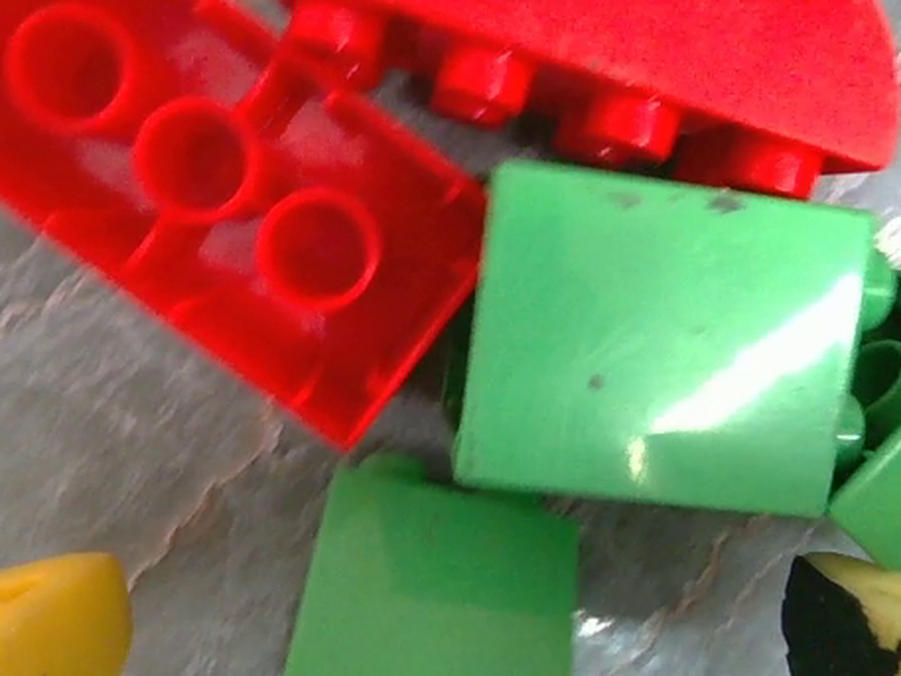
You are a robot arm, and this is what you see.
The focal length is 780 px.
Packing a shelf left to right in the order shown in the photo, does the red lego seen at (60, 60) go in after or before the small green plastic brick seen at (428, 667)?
before

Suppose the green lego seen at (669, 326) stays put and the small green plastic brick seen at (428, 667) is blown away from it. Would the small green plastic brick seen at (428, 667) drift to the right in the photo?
no

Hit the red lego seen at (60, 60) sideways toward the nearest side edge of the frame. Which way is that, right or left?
left

